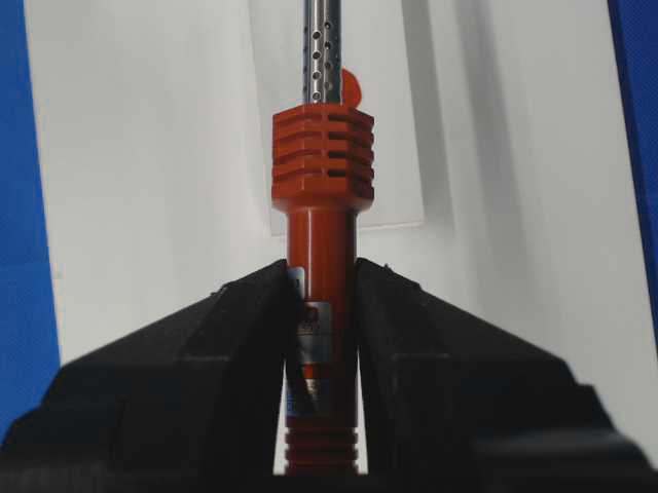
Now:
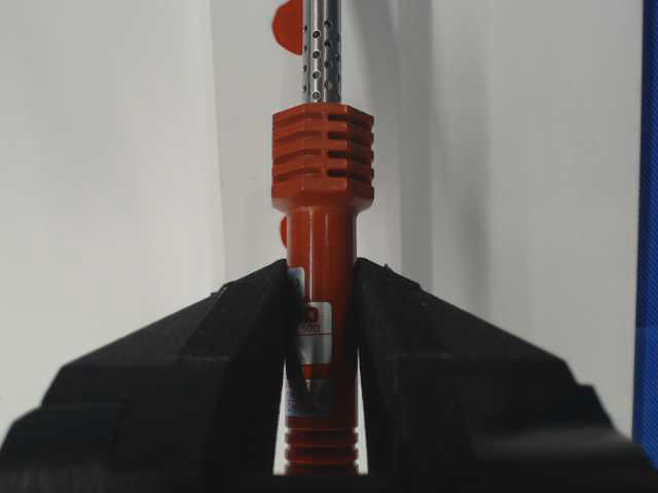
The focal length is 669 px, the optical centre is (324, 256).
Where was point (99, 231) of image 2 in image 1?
[152, 121]
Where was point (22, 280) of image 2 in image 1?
[85, 168]
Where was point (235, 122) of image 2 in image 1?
[267, 20]
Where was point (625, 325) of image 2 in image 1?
[624, 178]
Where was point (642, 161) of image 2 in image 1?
[616, 41]
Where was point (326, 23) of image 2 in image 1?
moved
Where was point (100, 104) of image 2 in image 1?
[153, 16]
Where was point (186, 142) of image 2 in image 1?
[226, 42]
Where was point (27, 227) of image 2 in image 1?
[90, 122]
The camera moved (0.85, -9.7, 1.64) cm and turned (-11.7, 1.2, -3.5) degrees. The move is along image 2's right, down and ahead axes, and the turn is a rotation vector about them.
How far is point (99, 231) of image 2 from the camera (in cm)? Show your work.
In image 1: (152, 121)
Lens distortion: small
Corrected for the turn = (152, 121) rotated by (11.7, -1.2, 3.5) degrees = (138, -43)
Shift in y = -43 - 231 = -274 px
Pixels from centre = -43 - 256 = -299 px
Depth = (focal length × move down - pixels from centre × move ahead) / shift = (669 × (-9.7) - (-299) × 1.64) / (-274) = (-6489.3 - (-490.36)) / (-274) = -5998.94 / (-274) = 21.9 cm
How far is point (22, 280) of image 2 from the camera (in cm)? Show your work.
In image 1: (85, 168)
Lens distortion: small
Corrected for the turn = (85, 168) rotated by (11.7, -1.2, 3.5) degrees = (67, 6)
Shift in y = 6 - 280 = -274 px
Pixels from centre = 6 - 256 = -250 px
Depth = (focal length × move down - pixels from centre × move ahead) / shift = (669 × (-9.7) - (-250) × 1.64) / (-274) = (-6489.3 - (-410)) / (-274) = -6079.3 / (-274) = 22.2 cm
